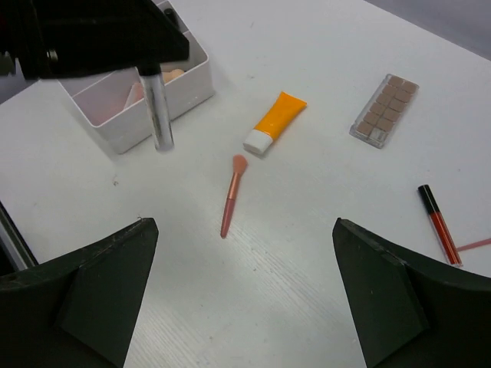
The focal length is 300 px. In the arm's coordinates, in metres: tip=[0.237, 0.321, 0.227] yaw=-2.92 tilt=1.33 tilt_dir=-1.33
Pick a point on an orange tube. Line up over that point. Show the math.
Orange tube: at (276, 122)
Going straight down, the gripper lands at: (258, 290)
Error right in the image ≈ 0.032 m
Error up in the image ≈ 0.227 m
Image right, in the arm's axes = (cos(yaw), sin(yaw)) = (cos(-2.92), sin(-2.92)) = (-0.976, -0.220)
Image up, in the arm's axes = (-sin(yaw), cos(yaw)) = (0.220, -0.976)
Move = error right · image right + error up · image up = 0.032 · (-0.976, -0.220) + 0.227 · (0.220, -0.976) = (0.019, -0.229) m
Goal = tip + move = (0.237, 0.321) + (0.019, -0.229) = (0.256, 0.092) m
Length of the move = √(0.019² + (-0.229)²) = 0.230 m
Already lined up (within 0.02 m)? 0.230 ≥ 0.02, so no
